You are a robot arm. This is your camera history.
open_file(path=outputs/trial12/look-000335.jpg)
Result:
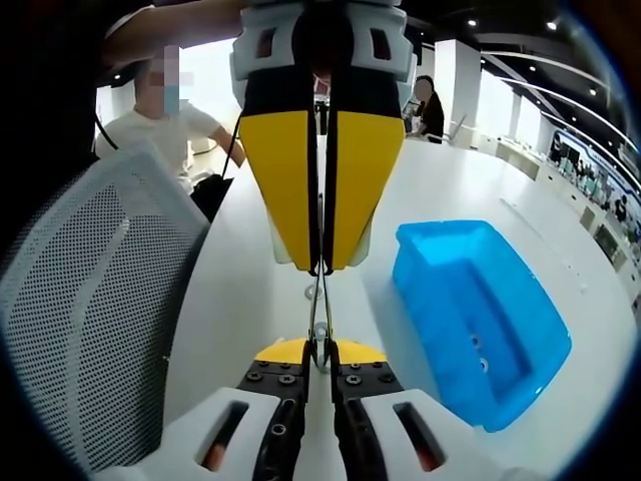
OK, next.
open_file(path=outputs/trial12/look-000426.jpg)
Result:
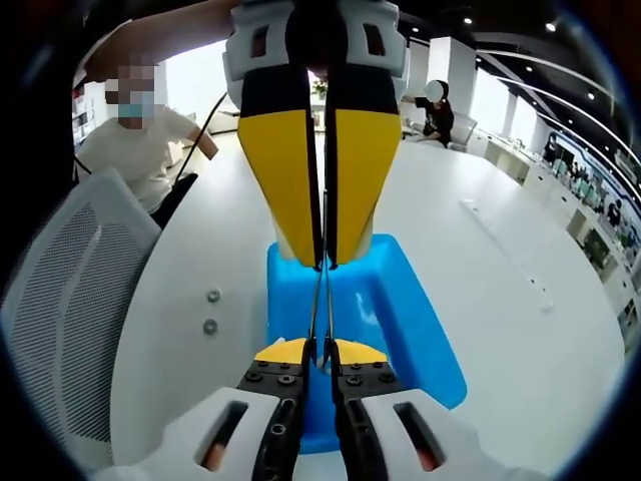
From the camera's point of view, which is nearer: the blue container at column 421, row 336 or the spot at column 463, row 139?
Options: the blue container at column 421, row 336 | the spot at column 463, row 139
the blue container at column 421, row 336
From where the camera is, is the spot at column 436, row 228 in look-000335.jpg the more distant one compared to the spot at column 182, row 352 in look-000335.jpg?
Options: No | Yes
Yes
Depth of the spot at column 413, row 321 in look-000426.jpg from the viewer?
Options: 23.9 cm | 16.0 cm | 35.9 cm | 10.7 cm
16.0 cm
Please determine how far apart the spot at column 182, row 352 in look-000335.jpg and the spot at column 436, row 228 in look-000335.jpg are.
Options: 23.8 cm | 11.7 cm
23.8 cm
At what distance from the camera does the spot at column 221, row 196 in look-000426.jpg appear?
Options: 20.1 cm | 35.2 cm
35.2 cm
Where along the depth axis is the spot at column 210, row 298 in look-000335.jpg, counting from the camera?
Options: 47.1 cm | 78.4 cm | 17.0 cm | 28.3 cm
17.0 cm
